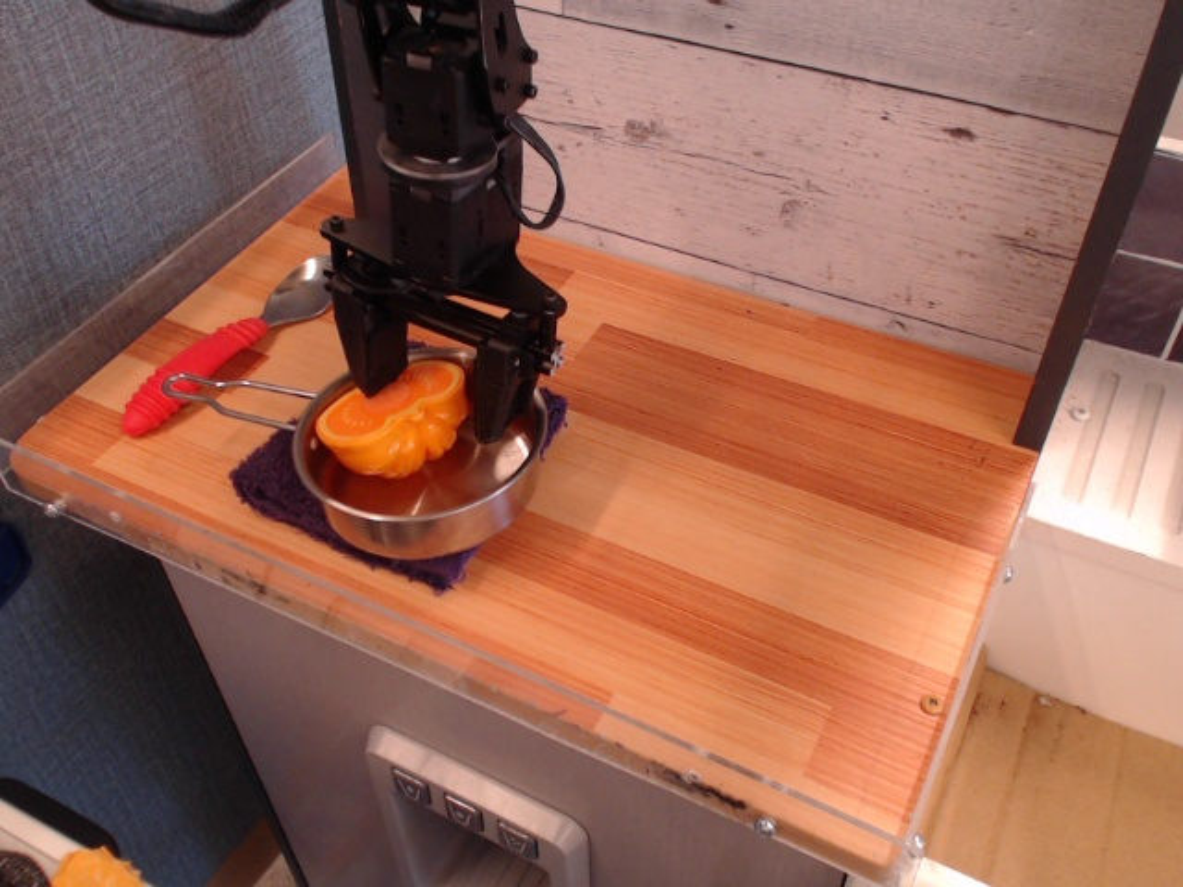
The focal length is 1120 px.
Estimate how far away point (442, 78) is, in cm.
35.3
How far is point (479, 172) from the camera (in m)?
0.374
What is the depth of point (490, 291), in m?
0.396
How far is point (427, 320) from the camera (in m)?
0.421
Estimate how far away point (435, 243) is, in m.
0.390
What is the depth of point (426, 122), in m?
0.364
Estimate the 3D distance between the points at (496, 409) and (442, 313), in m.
0.041
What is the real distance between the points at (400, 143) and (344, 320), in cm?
8.4
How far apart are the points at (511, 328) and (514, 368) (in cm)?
1.5
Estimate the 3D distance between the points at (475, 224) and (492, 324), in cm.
3.8
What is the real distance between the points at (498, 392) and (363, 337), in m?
0.062
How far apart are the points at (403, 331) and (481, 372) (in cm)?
6.3
